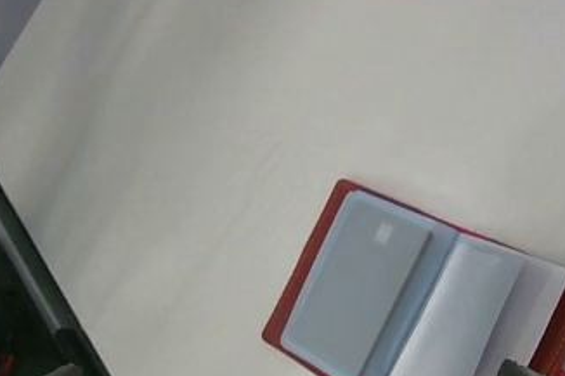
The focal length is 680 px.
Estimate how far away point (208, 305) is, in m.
0.434
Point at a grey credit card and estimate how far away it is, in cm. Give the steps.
Pixel: (373, 248)
Opposite edges: (313, 364), (391, 213)
Size in the image = √((391 − 313)² + (364 − 213)²) = 170 px
Real size ≈ 9.1 cm
Depth = focal length × real size / size in the image = 680 × 9.1 / 170 = 36.4 cm
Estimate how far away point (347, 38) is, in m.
0.418
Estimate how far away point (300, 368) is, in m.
0.383
